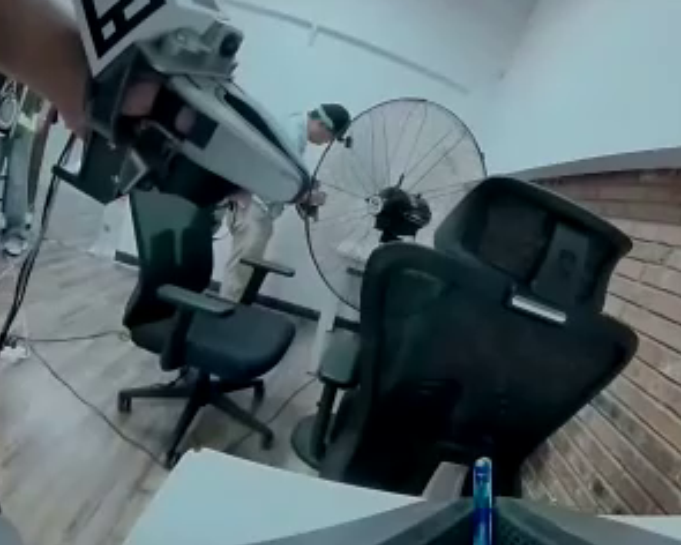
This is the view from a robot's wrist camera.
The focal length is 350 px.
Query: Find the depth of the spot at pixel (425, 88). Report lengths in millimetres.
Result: 2581 millimetres
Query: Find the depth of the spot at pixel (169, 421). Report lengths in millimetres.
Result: 1470 millimetres
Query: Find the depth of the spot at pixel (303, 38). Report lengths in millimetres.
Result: 2648 millimetres
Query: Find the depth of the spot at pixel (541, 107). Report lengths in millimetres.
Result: 1468 millimetres
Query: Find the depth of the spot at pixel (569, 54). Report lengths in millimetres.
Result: 1343 millimetres
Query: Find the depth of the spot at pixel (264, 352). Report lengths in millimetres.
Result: 1314 millimetres
